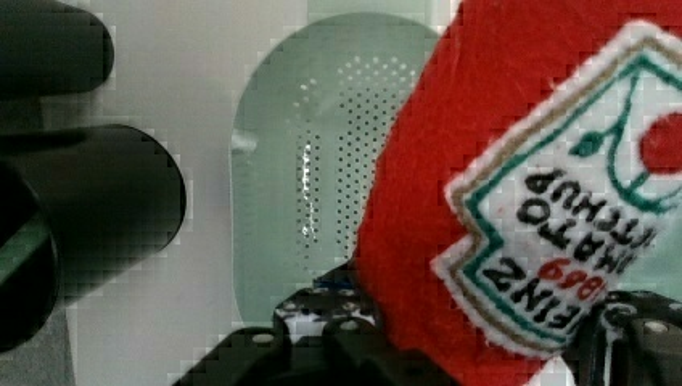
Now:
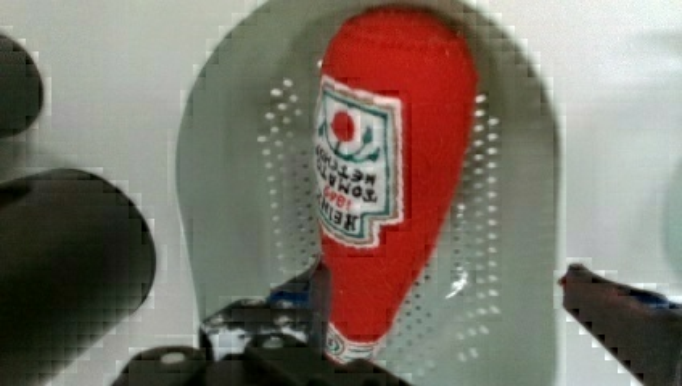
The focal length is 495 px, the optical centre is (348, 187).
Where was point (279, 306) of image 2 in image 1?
on the gripper
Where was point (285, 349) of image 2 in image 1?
on the gripper
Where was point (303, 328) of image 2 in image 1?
on the gripper
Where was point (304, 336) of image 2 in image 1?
on the gripper
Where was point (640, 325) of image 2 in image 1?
on the gripper
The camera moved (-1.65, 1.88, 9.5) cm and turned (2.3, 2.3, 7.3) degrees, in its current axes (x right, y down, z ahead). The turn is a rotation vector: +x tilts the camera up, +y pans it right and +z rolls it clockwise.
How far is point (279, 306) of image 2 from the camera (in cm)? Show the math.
In image 1: it moves with the camera, so can't triangulate
Depth ~ 12.4 cm
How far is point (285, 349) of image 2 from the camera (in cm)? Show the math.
In image 1: it moves with the camera, so can't triangulate
Depth ~ 10.0 cm
